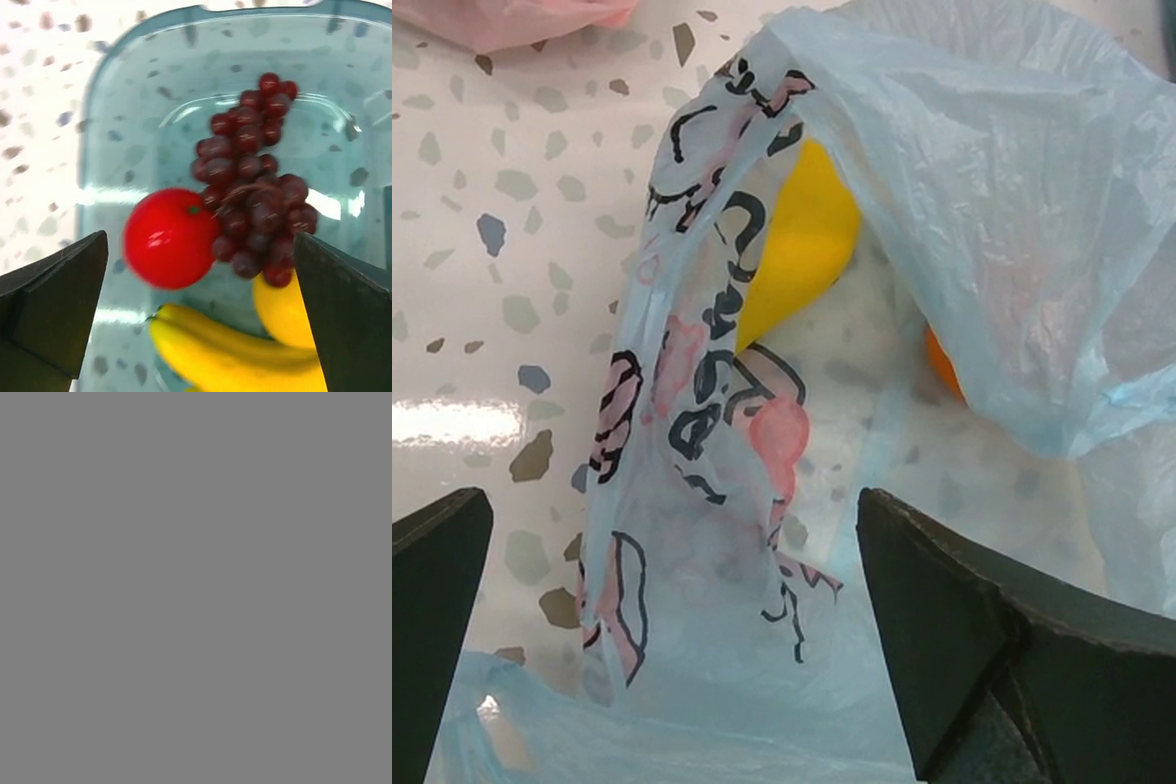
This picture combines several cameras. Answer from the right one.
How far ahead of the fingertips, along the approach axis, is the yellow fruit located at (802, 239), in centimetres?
16.5 centimetres from the fingertips.
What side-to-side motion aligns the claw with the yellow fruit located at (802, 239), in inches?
Looks like 2.1 inches to the right.
